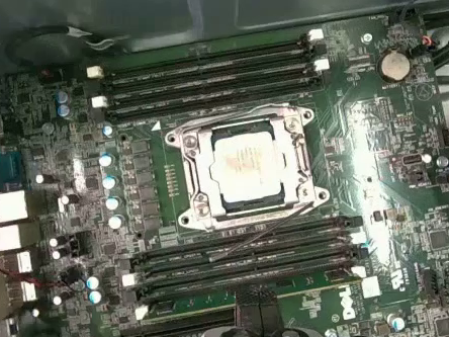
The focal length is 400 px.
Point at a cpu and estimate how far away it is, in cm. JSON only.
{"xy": [246, 164], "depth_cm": 27.1}
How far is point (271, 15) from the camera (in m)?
0.25
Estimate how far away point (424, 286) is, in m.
0.27
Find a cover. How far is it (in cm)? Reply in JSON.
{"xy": [203, 191], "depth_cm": 27.1}
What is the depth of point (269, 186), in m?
0.27
